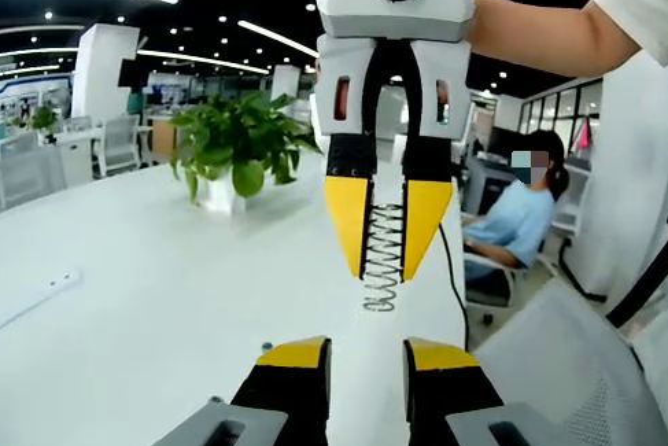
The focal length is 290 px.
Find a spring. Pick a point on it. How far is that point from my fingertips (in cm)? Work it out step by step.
Where the fingertips would meet: at (369, 351), depth ≈ 11.6 cm
Spring: at (386, 217), depth ≈ 14.1 cm
Forward = object depth − fingertip depth = 14.1 − 11.6 = 2.5 cm
Right of the fingertips ≈ 0.9 cm
Down from the fingertips ≈ -5.8 cm
Total distance = √(forward² + right² + down²) = √(2.5² + 0.9² + (-5.8)²) = 6.4 cm
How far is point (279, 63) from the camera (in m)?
5.358
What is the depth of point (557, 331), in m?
0.228
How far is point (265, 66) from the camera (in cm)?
534.6
